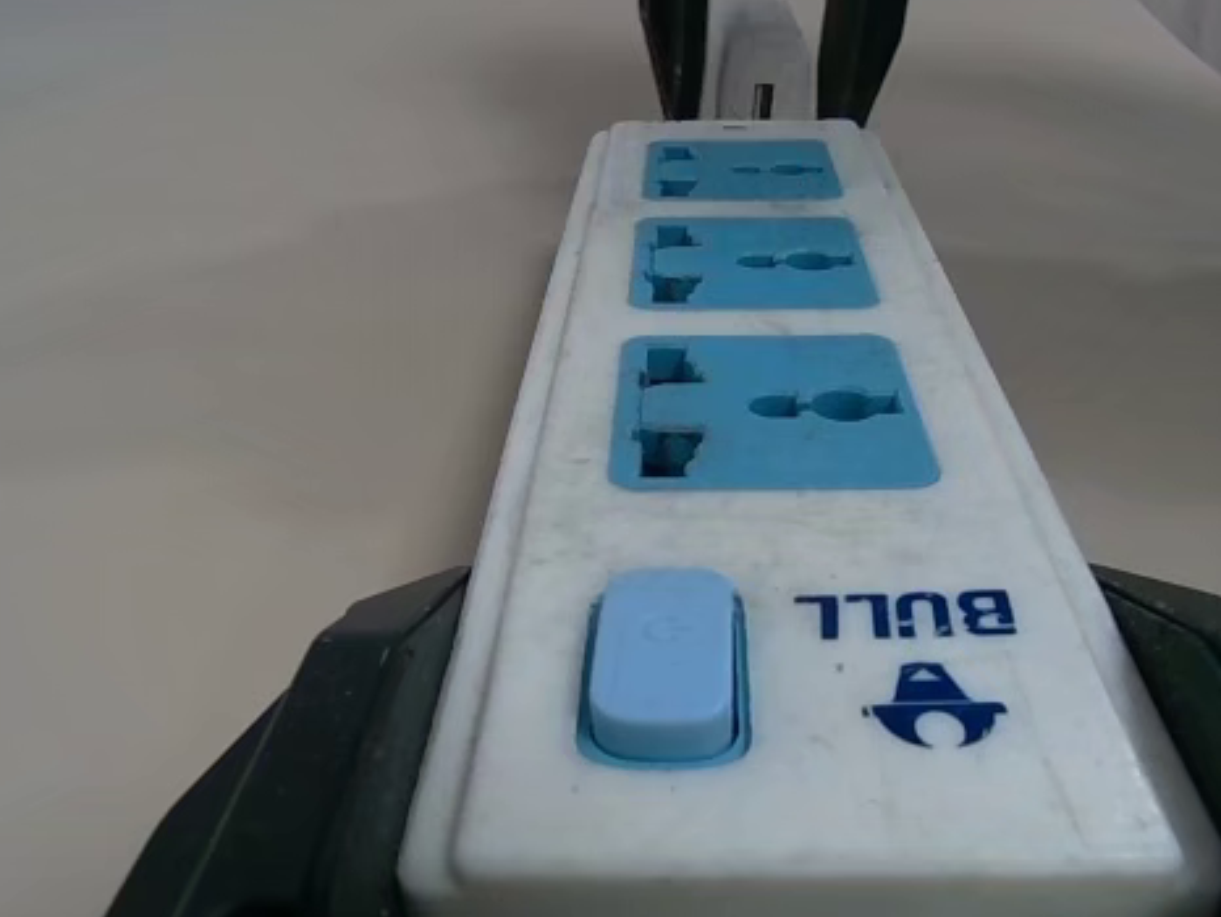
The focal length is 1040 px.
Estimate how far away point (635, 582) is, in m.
0.08
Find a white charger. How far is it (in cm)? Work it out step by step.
Pixel: (755, 56)
Edges: (716, 57), (813, 57)
Size in the image = 813 - 716 = 97 px
True size ≈ 2.2 cm
Distance from the camera = focal length × true size / size in the image = 1040 × 2.2 / 97 = 23.6 cm
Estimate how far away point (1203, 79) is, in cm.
38.9
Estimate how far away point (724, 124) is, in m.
0.20
